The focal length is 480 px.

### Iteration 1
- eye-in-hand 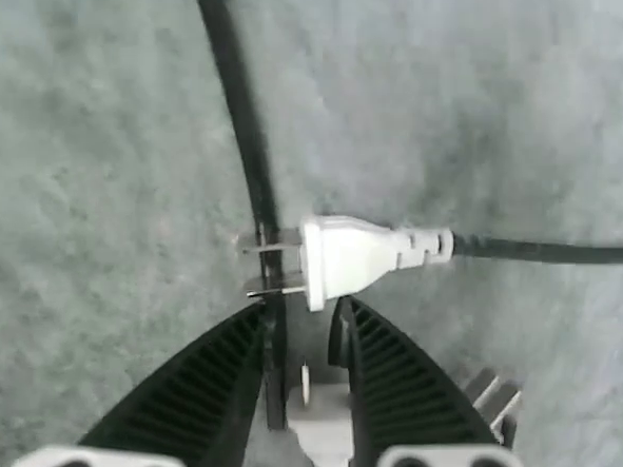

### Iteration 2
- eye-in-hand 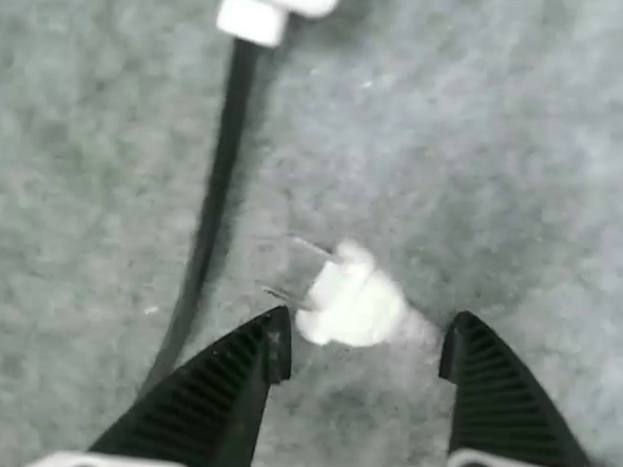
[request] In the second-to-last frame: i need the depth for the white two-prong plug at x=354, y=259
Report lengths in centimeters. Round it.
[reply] 12 cm
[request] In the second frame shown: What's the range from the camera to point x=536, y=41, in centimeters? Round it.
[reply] 10 cm

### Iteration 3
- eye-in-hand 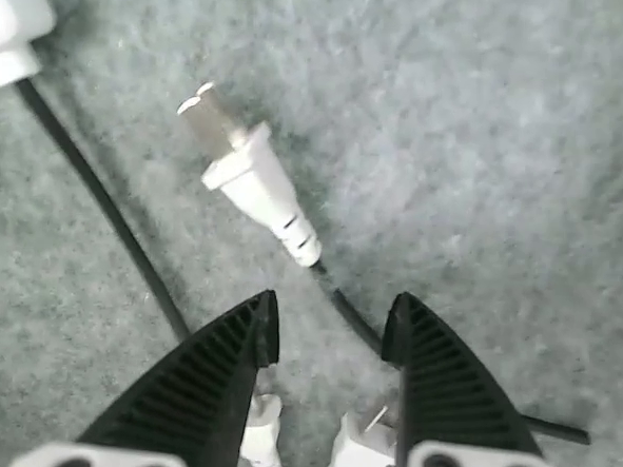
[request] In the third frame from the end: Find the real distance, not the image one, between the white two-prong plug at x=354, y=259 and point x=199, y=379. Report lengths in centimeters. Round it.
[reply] 5 cm
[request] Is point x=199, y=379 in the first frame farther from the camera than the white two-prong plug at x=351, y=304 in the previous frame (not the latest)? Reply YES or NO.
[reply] NO
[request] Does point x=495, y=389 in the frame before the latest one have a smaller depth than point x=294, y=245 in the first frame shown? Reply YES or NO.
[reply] YES
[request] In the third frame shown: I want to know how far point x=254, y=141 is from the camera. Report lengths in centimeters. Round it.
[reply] 13 cm
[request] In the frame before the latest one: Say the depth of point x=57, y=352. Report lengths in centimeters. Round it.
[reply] 14 cm
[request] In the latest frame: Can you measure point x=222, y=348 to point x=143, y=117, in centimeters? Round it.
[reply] 7 cm
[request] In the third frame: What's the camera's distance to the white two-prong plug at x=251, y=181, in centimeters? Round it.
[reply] 13 cm
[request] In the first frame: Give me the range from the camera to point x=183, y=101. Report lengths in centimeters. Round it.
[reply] 11 cm
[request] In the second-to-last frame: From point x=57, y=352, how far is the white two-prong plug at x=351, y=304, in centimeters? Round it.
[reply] 8 cm
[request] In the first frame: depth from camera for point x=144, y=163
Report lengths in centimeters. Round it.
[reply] 11 cm
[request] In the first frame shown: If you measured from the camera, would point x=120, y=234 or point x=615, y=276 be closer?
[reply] point x=120, y=234
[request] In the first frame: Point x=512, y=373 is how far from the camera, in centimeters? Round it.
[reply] 17 cm
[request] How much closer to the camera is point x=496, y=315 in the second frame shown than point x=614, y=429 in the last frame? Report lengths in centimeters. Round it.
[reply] 5 cm
